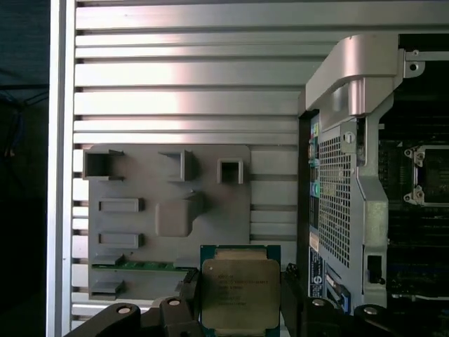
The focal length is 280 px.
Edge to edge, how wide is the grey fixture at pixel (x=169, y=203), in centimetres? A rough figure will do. Approximately 22cm.
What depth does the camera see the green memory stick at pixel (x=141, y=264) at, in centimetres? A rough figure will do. Approximately 36cm.
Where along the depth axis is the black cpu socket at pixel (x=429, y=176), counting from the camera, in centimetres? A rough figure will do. Approximately 34cm.
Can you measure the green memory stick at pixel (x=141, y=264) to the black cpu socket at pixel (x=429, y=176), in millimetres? Approximately 378mm.
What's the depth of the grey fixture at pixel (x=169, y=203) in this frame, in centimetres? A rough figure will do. Approximately 23cm.
